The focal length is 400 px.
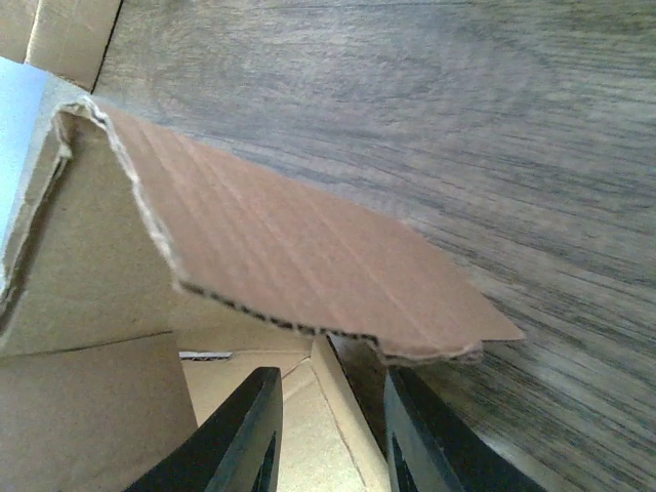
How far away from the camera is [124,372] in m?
0.085

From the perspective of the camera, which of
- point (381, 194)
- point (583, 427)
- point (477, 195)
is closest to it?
point (583, 427)

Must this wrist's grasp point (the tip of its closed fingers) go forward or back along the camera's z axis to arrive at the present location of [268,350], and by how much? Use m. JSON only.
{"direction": "forward", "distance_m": 0.031}

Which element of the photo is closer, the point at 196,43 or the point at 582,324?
the point at 582,324

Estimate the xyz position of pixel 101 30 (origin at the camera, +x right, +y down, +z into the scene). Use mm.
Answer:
(-199, -192, 351)

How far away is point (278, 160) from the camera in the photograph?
0.176 metres

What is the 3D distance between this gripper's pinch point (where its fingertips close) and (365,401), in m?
0.038

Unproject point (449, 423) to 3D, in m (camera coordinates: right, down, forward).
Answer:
(0.020, 0.029, 0.065)

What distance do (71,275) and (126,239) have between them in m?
0.011

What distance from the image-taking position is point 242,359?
120 mm

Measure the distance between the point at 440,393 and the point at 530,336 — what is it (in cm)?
3.0

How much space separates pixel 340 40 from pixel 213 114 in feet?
0.293

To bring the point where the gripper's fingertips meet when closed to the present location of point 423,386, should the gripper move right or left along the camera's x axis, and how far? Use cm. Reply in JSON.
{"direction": "right", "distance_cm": 1.8}

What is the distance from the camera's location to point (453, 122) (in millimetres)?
123

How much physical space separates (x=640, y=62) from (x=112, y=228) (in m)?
0.121

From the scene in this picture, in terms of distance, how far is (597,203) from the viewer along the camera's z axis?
3.71 inches

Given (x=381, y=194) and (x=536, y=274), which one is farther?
(x=381, y=194)

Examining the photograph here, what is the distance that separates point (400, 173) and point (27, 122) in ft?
2.024

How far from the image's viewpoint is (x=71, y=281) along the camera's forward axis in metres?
0.073

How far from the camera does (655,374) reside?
8.3cm

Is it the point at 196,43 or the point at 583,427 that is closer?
the point at 583,427

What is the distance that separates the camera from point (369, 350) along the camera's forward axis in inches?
5.10

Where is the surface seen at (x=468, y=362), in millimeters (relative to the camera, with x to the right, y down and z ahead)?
(39, 32, 108)

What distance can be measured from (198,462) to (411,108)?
11.9 cm

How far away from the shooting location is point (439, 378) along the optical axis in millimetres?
113

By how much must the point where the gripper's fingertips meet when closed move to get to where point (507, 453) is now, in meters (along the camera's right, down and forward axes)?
(0.044, 0.017, 0.003)

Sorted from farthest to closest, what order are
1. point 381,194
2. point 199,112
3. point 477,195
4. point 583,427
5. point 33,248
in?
1. point 199,112
2. point 381,194
3. point 477,195
4. point 583,427
5. point 33,248
